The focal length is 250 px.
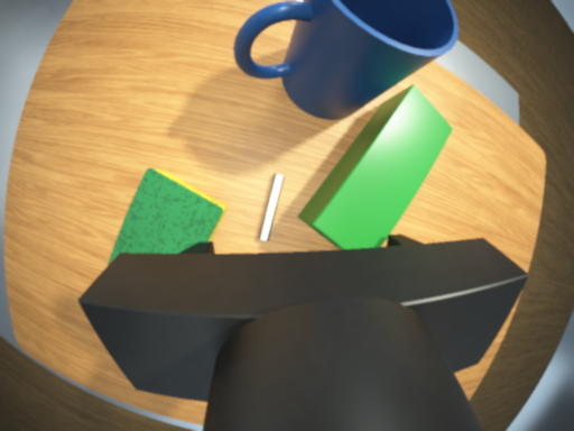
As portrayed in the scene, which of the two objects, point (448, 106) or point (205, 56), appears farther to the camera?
point (448, 106)

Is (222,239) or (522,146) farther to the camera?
(522,146)

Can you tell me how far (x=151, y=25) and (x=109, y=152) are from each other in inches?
4.80

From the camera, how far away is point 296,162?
0.193 m

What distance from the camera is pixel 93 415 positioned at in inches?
37.85

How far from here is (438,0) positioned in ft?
0.278

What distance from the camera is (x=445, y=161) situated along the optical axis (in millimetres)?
213

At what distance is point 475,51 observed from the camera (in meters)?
1.102

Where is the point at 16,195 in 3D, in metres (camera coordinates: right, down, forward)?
(-0.276, -0.020, 0.153)

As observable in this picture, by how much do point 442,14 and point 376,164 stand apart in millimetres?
102

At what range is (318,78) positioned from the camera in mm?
131

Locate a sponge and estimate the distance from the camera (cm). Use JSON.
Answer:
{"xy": [167, 217], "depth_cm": 15.0}

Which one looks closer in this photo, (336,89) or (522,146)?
(336,89)

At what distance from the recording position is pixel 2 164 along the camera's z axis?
0.479 feet

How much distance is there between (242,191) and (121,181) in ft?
0.331

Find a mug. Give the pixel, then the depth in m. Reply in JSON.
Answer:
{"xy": [348, 48], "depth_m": 0.093}

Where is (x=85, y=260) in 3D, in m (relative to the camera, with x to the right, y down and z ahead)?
(-0.178, 0.040, 0.173)

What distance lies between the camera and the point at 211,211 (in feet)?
0.504

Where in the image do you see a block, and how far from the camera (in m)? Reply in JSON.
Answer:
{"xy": [379, 173], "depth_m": 0.151}

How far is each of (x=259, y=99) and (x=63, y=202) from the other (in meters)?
0.196
